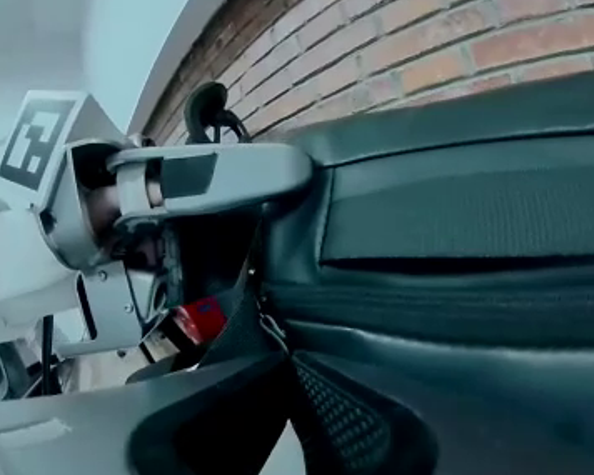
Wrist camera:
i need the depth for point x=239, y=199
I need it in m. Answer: 0.114
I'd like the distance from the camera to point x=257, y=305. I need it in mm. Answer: 134
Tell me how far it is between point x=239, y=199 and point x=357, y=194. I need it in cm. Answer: 5.5
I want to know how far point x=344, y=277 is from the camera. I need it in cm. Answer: 12.2
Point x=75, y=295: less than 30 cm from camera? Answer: yes
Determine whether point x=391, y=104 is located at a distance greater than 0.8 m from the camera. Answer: no
